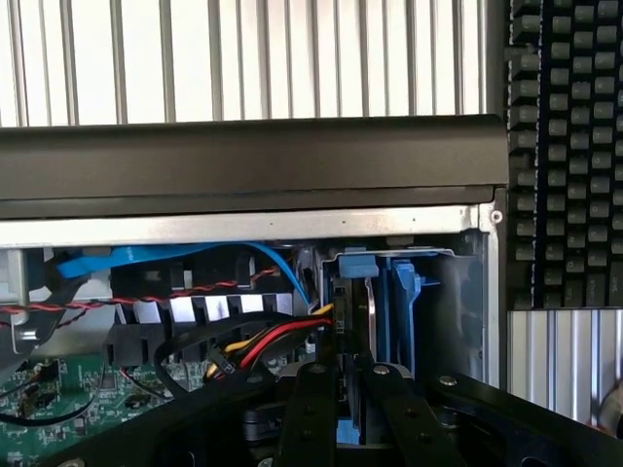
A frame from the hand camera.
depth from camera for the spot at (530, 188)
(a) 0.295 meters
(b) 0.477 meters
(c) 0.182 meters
(a)
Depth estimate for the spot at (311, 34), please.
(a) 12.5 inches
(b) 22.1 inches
(a)
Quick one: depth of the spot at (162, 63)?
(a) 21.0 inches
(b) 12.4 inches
(b)
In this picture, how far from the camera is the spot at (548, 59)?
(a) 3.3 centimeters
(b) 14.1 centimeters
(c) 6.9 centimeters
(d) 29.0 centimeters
(d)
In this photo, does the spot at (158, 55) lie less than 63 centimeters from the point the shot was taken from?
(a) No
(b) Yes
(b)
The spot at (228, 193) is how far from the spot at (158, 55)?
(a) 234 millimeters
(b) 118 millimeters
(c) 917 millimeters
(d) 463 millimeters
(a)
